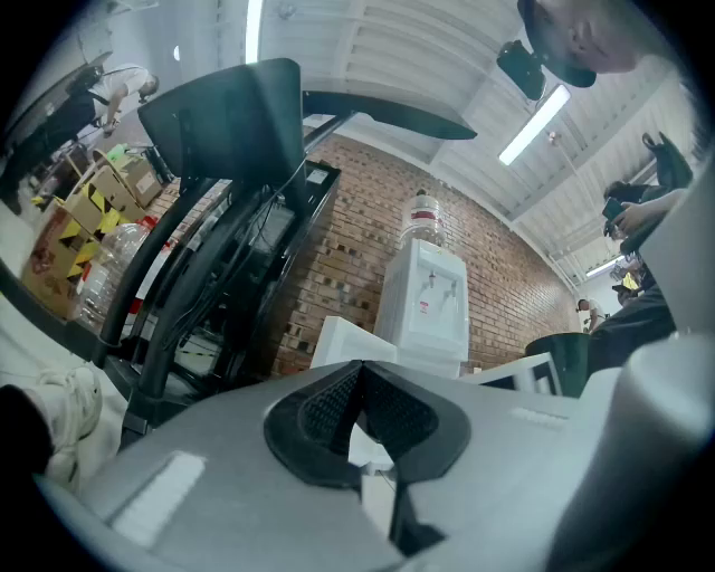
how far apart the dispenser near [430, 301] and the spot at pixel [445, 221] Answer: Roughly 46.0 inches.
Please report the distance between the lens and the spot at pixel [453, 245]. Answer: The spot at pixel [453, 245] sits about 52.0 inches away.
Which one is closer up, the spot at pixel [506, 238] or the dispenser near [430, 301]? Answer: The dispenser near [430, 301] is the nearer one.
Along the viewing direction, how far away is the spot at pixel [365, 246]? Answer: 41.1 inches from the camera.
Work out how far the spot at pixel [373, 190] is from the camera's viewpoint. Answer: 50.3 inches, roughly.
Find the depth of the spot at pixel [256, 211]. Answer: Approximately 12.8 inches.
Of the spot at pixel [445, 221] and the spot at pixel [254, 255], which has the smaller depth? Answer: Going with the spot at pixel [254, 255].
Give the 3D distance separating the spot at pixel [506, 238] and the spot at pixel [453, 245]. Answer: Looks like 49.1 inches.
